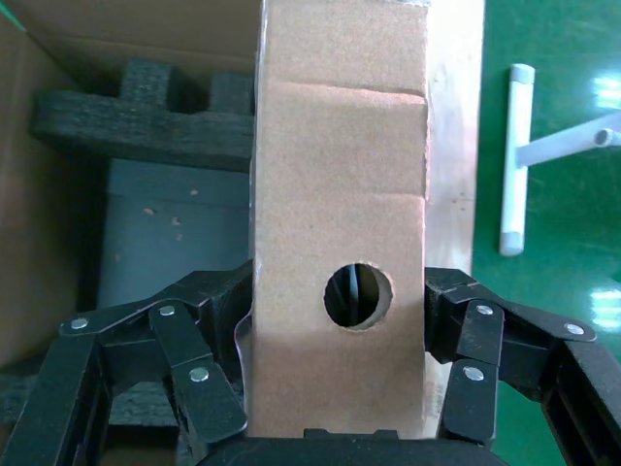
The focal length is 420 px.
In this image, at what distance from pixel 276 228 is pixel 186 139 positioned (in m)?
0.291

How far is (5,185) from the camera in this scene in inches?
13.02

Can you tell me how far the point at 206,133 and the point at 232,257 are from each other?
0.465 ft

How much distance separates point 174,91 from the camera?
39.4 centimetres

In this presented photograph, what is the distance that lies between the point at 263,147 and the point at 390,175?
0.038 metres

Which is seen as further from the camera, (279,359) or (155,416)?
(155,416)

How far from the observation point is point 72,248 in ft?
1.441

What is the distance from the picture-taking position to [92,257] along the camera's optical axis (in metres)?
0.451

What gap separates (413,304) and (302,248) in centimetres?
3.7

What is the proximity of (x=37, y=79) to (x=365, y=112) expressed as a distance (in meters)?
0.351

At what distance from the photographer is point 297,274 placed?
121 millimetres

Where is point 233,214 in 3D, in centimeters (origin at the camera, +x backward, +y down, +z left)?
(-45.9, -2.0, 8.4)

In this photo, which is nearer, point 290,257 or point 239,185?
point 290,257

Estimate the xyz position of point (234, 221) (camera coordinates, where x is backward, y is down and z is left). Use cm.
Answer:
(-46.0, -1.2, 8.3)

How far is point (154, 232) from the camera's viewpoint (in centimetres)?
44.6

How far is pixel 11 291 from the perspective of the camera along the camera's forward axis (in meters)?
0.354

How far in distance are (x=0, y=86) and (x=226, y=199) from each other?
0.214 meters

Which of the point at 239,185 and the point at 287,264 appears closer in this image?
the point at 287,264

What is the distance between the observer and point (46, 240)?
393 millimetres

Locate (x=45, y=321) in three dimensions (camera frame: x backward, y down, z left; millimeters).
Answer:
(-408, 87, 260)

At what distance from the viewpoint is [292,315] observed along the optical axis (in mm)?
121
